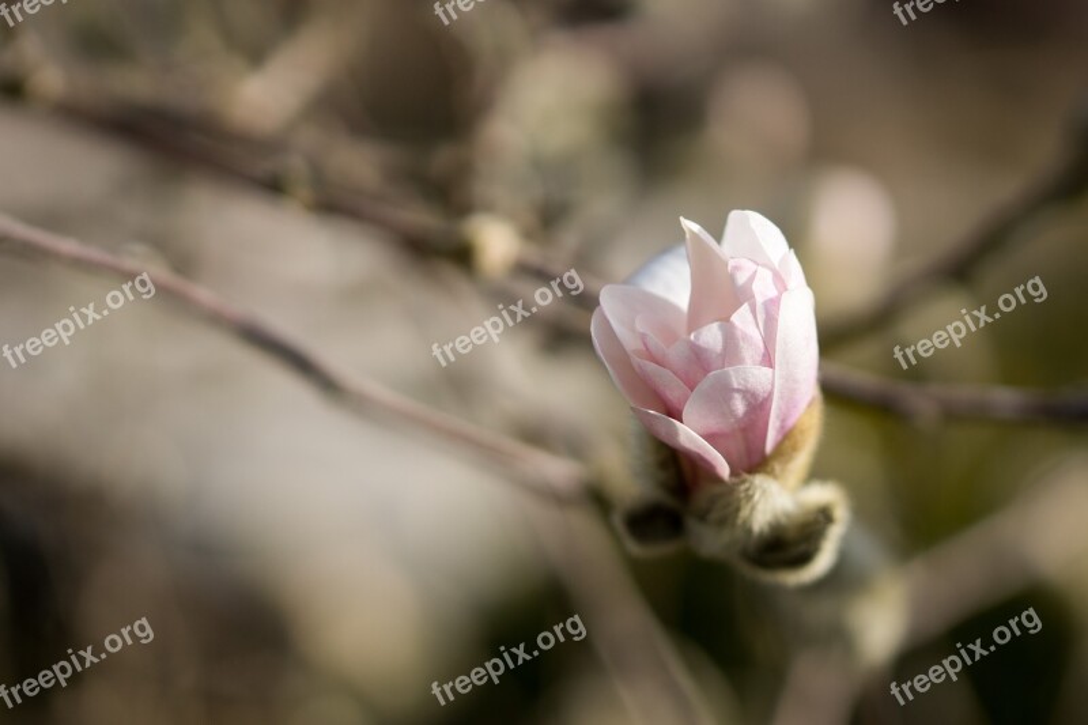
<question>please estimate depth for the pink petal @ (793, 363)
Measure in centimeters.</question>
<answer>20.4 centimeters</answer>
